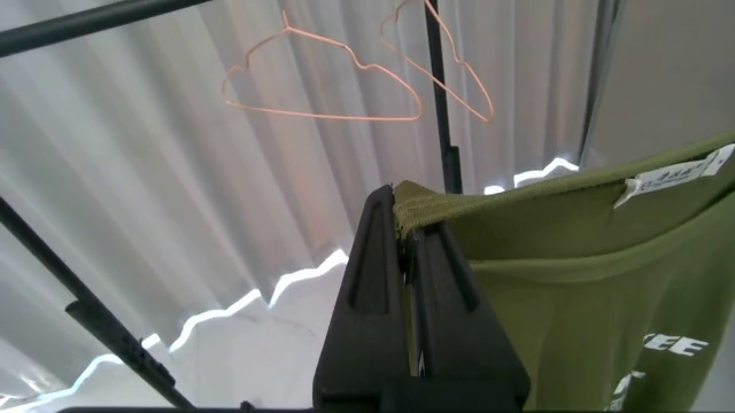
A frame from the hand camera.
(1) Kindly provide the distance between the surface at (651, 94) and the surface at (122, 275).
Solution: 1.92 m
(2) does the surface at (589, 138) exceed 0.8 m in distance from the camera
Reply YES or NO.
Solution: YES
(3) In this image, is the surface at (122, 275) over 0.99 m away from the camera? Reply YES or NO.
Solution: YES
(4) How far would I have to move to get from the surface at (589, 138) to the surface at (38, 203) in a straight line?
Solution: 1.96 m
(5) Is the surface at (38, 203) or the surface at (651, 94) the nearer one?
Solution: the surface at (38, 203)
(6) The surface at (408, 94) is how far from the camera?
Solution: 1.34 m
